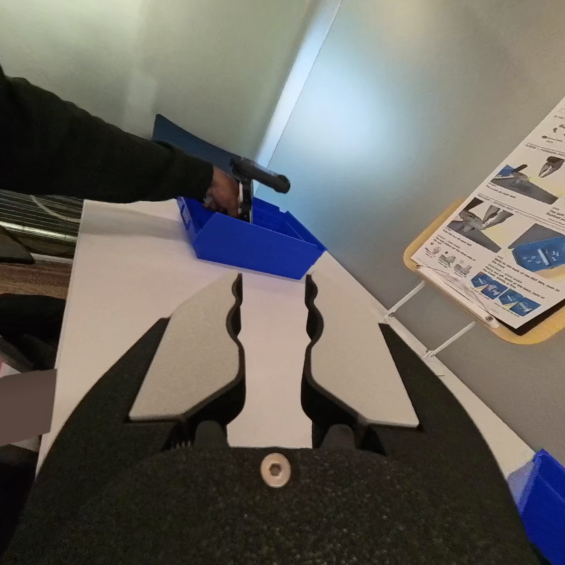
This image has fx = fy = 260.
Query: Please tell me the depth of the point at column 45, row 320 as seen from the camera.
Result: 0.314 metres
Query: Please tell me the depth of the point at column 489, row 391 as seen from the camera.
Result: 0.572 metres
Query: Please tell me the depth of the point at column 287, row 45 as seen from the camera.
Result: 1.193 metres
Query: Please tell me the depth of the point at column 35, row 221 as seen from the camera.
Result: 1.262 metres
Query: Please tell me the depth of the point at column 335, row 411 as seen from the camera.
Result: 0.067 metres
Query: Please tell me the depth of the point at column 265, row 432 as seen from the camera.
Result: 0.259 metres
